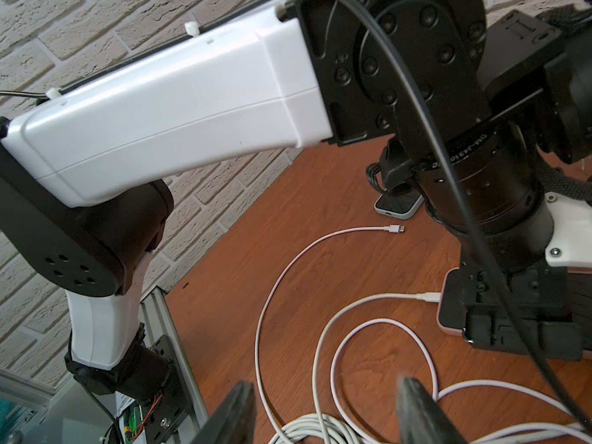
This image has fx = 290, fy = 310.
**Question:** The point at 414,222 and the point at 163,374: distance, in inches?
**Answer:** 17.6 in

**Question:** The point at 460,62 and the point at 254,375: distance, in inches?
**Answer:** 15.9 in

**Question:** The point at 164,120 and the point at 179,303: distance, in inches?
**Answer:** 22.4 in

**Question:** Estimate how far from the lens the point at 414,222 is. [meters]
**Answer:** 0.410 m

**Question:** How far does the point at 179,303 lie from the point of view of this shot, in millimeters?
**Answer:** 660 mm

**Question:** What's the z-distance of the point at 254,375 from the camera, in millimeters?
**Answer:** 401 mm

